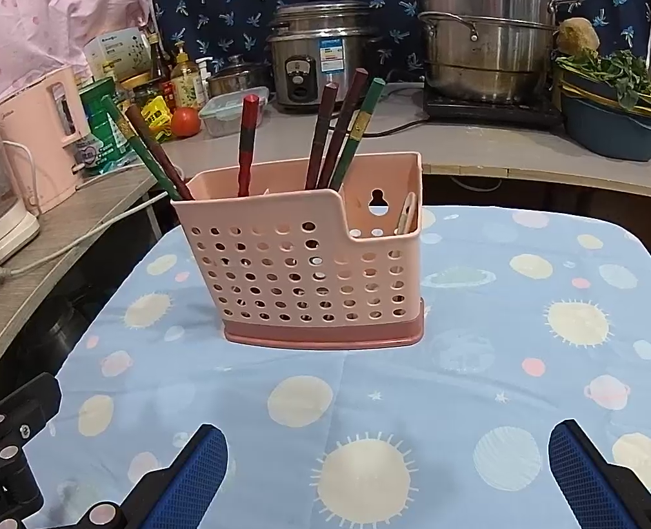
If I'm looking through this camera, how far away is the counter at pixel x=516, y=400 (inches)?
Answer:
10.1
Which has the larger depth value, point x=353, y=68 or the pink basket at pixel x=300, y=265?
Answer:
point x=353, y=68
Estimate the distance between the camera and point x=605, y=353. In inches, please.
Answer:
10.8
